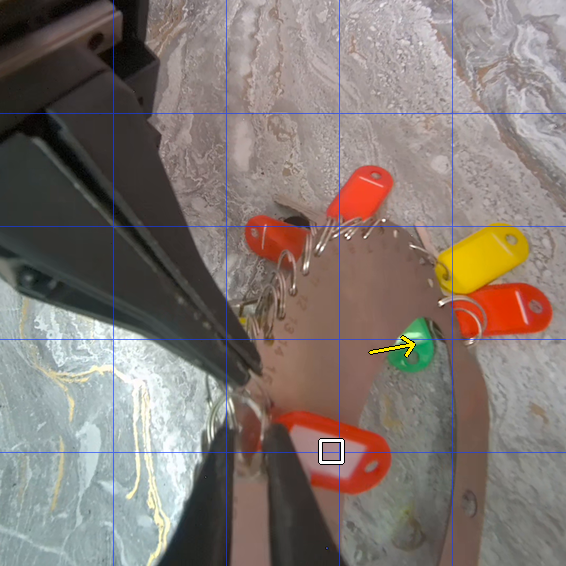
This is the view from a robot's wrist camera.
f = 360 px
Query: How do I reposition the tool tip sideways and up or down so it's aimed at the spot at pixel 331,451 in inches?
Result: 1.1 inches right / 0.7 inches down
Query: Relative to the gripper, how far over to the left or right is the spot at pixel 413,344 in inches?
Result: 2.9 inches right
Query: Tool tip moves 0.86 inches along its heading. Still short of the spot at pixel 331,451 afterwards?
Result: no
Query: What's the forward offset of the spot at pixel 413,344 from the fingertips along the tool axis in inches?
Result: approximately 2.3 inches
